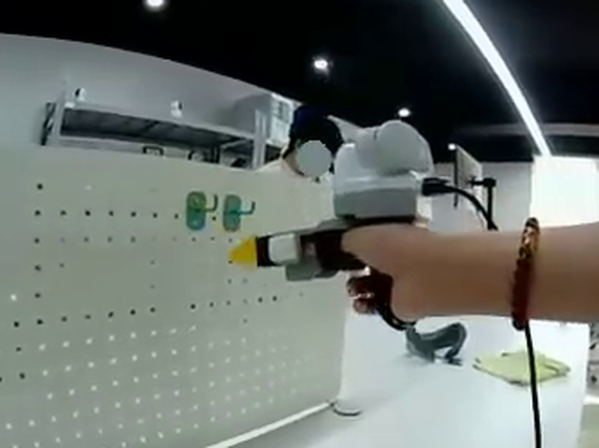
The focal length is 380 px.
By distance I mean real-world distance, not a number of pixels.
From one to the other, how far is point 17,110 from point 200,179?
2.595 meters

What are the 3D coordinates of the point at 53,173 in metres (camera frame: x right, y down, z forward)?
(-0.234, -0.059, 0.309)

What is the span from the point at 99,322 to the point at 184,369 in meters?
0.123

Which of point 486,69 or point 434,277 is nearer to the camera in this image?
point 434,277

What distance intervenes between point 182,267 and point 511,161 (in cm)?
602.9

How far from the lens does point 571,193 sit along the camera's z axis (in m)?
4.583

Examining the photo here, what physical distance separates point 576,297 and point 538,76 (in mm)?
4353

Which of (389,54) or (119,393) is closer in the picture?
(119,393)

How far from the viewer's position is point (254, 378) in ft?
1.607

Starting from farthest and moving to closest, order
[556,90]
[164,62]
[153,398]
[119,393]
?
[556,90], [164,62], [153,398], [119,393]

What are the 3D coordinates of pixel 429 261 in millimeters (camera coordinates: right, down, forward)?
(85, 23, 239)

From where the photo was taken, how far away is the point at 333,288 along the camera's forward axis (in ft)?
2.000

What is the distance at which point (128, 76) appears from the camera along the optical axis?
271.4 cm

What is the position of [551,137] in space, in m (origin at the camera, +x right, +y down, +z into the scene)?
(3.620, -1.443, 4.595)

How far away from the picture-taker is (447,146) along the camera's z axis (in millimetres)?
5473

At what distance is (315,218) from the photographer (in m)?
0.576

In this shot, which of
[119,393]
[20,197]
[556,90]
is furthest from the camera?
[556,90]

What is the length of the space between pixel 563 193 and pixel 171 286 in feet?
19.379

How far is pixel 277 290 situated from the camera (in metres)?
0.522

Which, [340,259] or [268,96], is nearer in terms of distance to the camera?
[340,259]

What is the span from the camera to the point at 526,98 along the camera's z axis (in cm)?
325.6

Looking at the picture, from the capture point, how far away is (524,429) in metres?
0.488

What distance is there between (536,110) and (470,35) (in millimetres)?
2527
